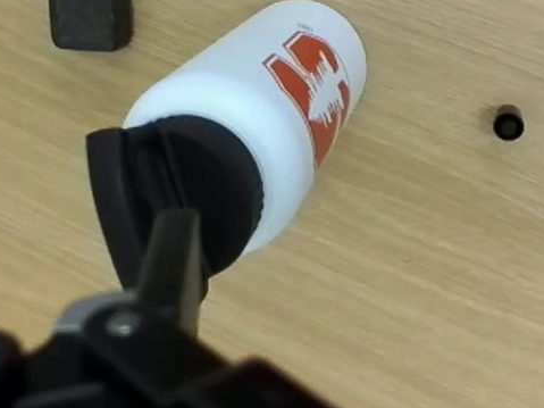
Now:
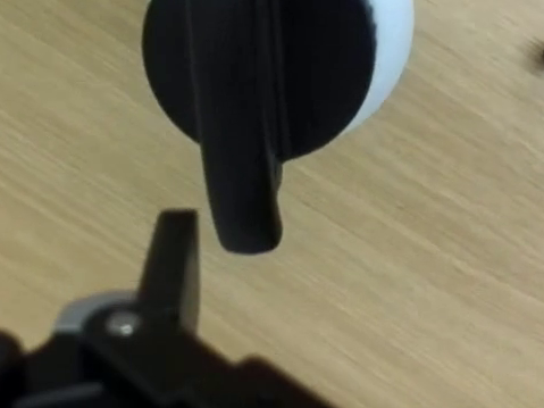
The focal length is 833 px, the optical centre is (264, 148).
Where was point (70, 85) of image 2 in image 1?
hidden
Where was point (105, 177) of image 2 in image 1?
hidden
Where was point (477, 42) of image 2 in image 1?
[439, 115]
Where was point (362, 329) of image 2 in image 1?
[398, 366]
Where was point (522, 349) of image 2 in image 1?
[540, 369]
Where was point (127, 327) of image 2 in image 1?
on the gripper
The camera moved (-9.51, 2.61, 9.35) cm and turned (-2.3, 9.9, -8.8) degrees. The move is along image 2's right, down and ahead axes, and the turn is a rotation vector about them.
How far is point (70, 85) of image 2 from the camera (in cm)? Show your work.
Match in image 1: hidden, so can't triangulate
Depth ~ 50.9 cm
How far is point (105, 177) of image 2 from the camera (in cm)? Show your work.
Match in image 1: hidden, so can't triangulate
Depth ~ 52.7 cm
